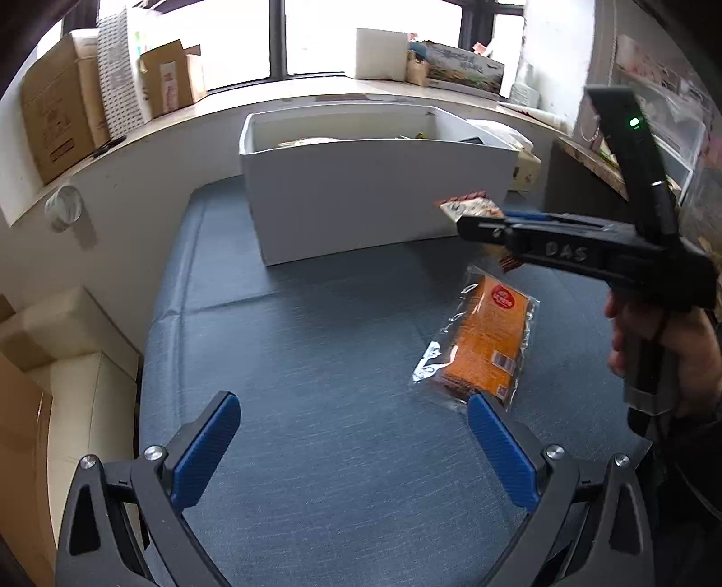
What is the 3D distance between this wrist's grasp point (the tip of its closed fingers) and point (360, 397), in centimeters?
6.7

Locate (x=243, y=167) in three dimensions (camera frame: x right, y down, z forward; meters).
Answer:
(-0.088, -0.114, 0.183)

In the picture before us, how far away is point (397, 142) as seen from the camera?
0.659 feet

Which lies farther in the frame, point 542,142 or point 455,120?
point 542,142

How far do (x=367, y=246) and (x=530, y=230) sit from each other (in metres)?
0.19

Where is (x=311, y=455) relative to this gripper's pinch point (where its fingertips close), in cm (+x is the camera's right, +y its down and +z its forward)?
(-2.9, 5.9, 3.4)

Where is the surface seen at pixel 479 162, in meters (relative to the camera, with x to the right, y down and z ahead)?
(0.127, -0.154, 0.235)

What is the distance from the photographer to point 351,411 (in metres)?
0.18

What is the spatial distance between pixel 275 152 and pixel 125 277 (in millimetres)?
555

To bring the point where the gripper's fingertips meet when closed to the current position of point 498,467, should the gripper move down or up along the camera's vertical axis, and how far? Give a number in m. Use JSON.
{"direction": "down", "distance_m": 0.019}

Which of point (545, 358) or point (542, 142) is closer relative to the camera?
point (545, 358)

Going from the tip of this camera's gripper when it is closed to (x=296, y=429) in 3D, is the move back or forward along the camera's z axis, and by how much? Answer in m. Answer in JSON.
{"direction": "forward", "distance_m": 0.045}

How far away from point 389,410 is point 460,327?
92mm

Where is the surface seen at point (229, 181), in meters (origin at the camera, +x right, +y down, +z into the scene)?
(-0.217, -0.227, 0.404)

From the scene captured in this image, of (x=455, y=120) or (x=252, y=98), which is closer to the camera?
(x=455, y=120)

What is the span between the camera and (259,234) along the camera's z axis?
23.7 cm

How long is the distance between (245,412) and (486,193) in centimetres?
32.2

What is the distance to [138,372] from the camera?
66.3 centimetres

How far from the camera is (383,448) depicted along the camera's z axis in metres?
0.17

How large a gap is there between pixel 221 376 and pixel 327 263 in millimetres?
148

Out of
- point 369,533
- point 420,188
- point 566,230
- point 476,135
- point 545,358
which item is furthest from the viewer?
point 476,135

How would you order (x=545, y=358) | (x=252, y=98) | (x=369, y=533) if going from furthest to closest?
(x=252, y=98), (x=545, y=358), (x=369, y=533)

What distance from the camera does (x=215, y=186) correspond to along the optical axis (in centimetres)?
39.6

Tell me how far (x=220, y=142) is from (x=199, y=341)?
0.35 metres

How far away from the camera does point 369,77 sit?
0.60 meters

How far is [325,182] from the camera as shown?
21.5 centimetres

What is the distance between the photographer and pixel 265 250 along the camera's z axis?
0.830ft
